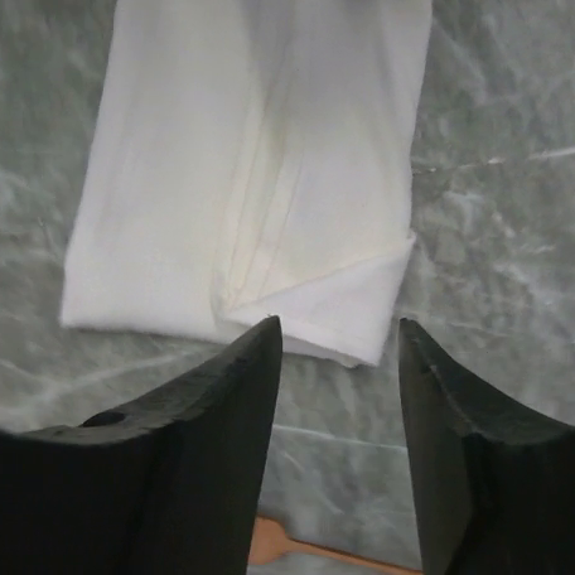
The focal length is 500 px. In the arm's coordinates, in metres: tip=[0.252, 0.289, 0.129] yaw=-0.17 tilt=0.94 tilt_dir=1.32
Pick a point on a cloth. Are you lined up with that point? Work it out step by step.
Cloth: pixel (246, 196)
Spot straight below the gripper: (323, 318)
Offset right in the image ≈ -0.041 m
Offset up in the image ≈ 0.064 m
Image right, in the arm's axes = (cos(yaw), sin(yaw)) = (cos(-0.17), sin(-0.17)) = (0.986, -0.169)
Image up, in the arm's axes = (-sin(yaw), cos(yaw)) = (0.169, 0.986)
Move = offset right · image right + offset up · image up = -0.041 · (0.986, -0.169) + 0.064 · (0.169, 0.986) = (-0.030, 0.070) m
New position = tip + move = (0.252, 0.289) + (-0.030, 0.070) = (0.222, 0.359) m
Distance to move = √((-0.030)² + 0.070²) = 0.076 m
Lined up (within 0.02 m)? 0.076 ≥ 0.02, so no
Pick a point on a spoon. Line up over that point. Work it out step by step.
Spoon: pixel (271, 542)
Spot straight below the gripper: (323, 318)
Offset right in the image ≈ -0.025 m
Offset up in the image ≈ -0.112 m
Image right, in the arm's axes = (cos(yaw), sin(yaw)) = (cos(-0.17), sin(-0.17)) = (0.986, -0.169)
Image up, in the arm's axes = (-sin(yaw), cos(yaw)) = (0.169, 0.986)
Move = offset right · image right + offset up · image up = -0.025 · (0.986, -0.169) + (-0.112) · (0.169, 0.986) = (-0.044, -0.106) m
New position = tip + move = (0.252, 0.289) + (-0.044, -0.106) = (0.208, 0.183) m
Distance to move = √((-0.044)² + (-0.106)²) = 0.115 m
Lined up before moving (within 0.02 m)? 0.115 ≥ 0.02, so no
